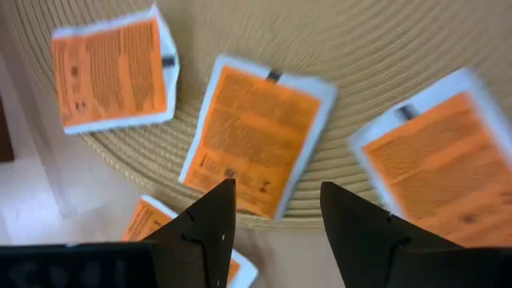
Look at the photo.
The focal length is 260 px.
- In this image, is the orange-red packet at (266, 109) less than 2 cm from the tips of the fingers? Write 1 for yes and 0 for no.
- 0
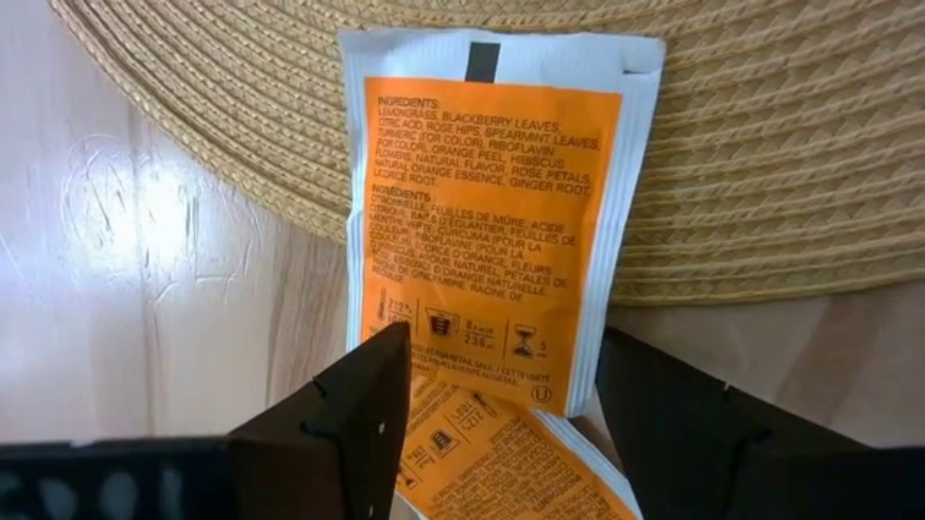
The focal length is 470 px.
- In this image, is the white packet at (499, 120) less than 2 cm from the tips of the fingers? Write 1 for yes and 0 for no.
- 0
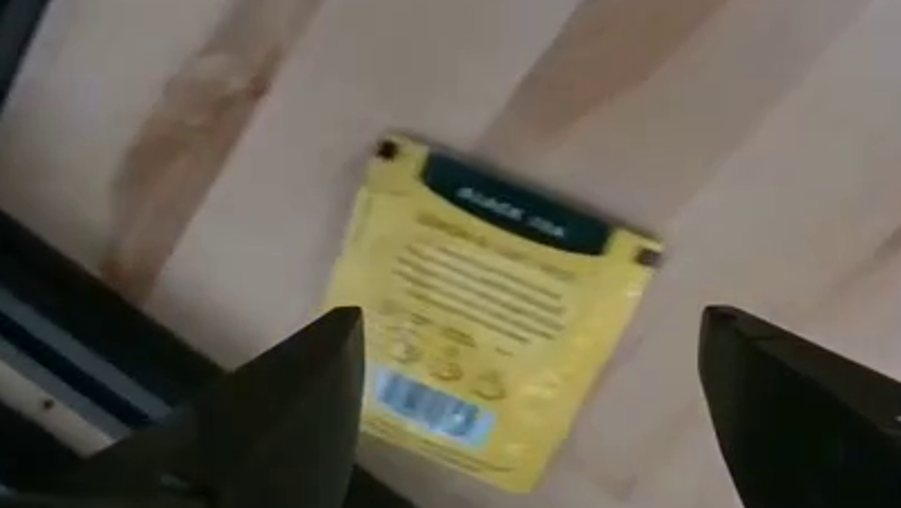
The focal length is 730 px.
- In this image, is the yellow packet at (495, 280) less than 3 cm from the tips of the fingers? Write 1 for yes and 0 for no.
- 0
